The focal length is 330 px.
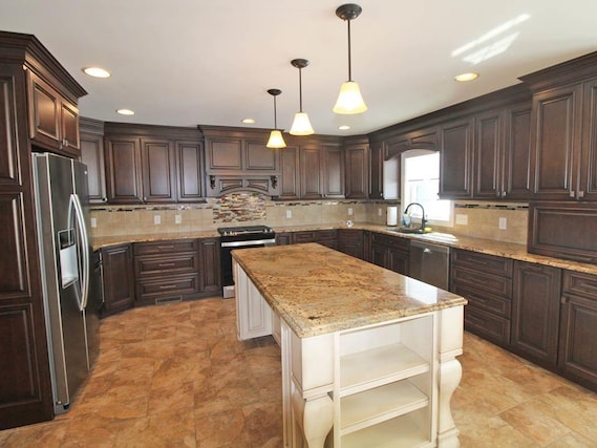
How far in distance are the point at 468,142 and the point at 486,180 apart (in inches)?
18.9

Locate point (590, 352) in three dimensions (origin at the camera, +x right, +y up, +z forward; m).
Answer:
(2.07, -0.91, 2.27)

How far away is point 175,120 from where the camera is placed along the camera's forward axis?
4.26 m

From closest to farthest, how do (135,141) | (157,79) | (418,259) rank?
1. (157,79)
2. (418,259)
3. (135,141)

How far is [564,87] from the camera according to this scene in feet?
8.03

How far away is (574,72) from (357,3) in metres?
1.87

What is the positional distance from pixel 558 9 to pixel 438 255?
2347 mm

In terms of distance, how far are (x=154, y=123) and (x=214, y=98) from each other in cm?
157

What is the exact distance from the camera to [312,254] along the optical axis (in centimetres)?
285

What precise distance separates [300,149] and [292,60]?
2.91 meters

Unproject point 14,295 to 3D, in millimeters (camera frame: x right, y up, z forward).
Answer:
(-1753, -441, 2138)

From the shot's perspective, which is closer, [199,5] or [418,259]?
[199,5]

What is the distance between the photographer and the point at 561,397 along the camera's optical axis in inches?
87.4

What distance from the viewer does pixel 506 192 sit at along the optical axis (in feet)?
10.2

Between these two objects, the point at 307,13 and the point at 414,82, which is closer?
the point at 307,13

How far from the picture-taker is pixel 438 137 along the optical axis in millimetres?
3915

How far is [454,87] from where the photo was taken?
2975 mm

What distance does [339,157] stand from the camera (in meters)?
5.50

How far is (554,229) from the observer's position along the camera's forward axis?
2603 millimetres

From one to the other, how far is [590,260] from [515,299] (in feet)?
2.07

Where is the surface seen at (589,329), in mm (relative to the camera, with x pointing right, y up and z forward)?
(2069, -754, 2280)

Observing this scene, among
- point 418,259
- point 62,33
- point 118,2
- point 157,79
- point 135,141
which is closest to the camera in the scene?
point 118,2

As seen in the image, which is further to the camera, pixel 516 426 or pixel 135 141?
pixel 135 141
